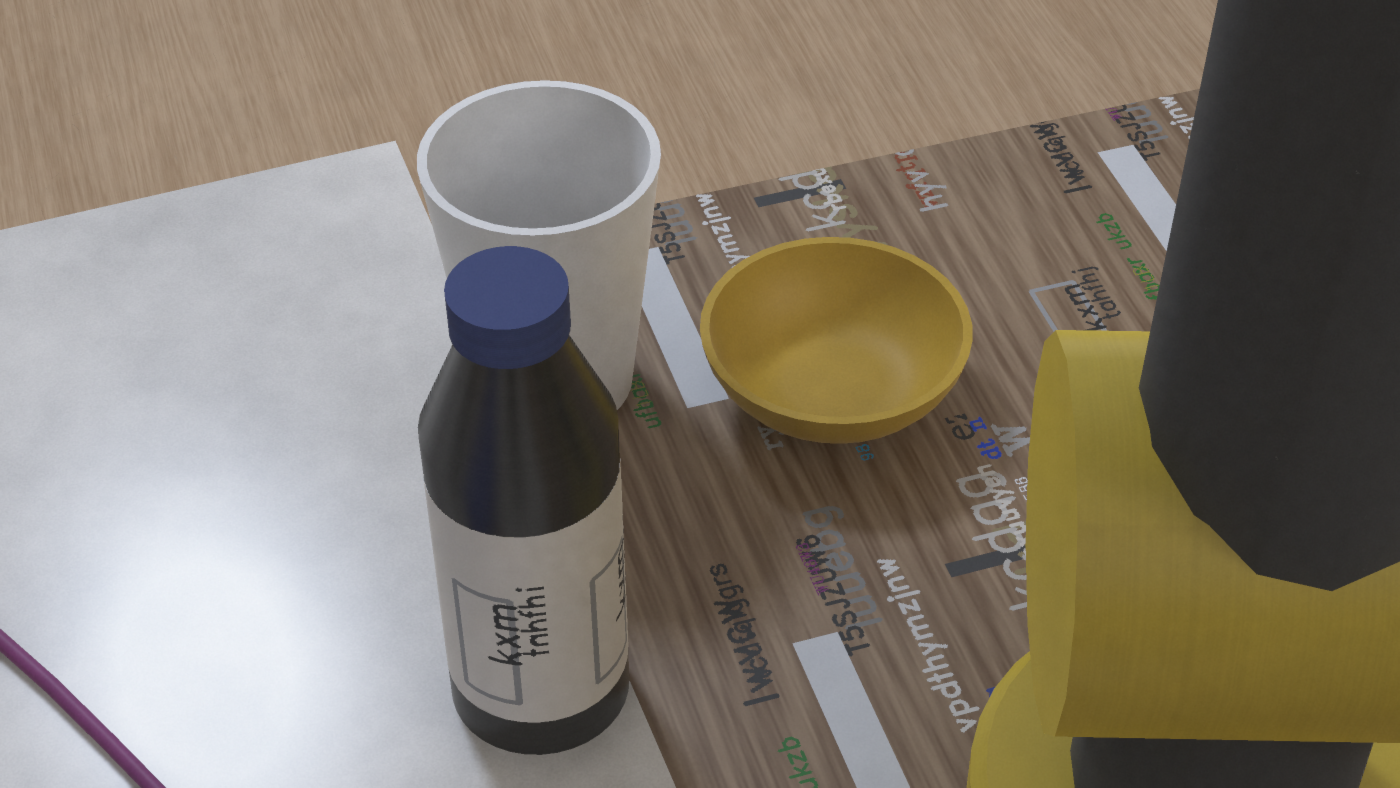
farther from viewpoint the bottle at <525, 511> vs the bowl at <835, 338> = bowl
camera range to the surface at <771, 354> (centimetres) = 76.4
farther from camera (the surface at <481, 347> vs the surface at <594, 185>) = surface at <594, 185>
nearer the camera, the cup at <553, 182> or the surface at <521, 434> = surface at <521, 434>
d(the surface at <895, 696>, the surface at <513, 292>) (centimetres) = 18.5
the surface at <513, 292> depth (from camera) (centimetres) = 56.1
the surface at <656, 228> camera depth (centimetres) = 81.5
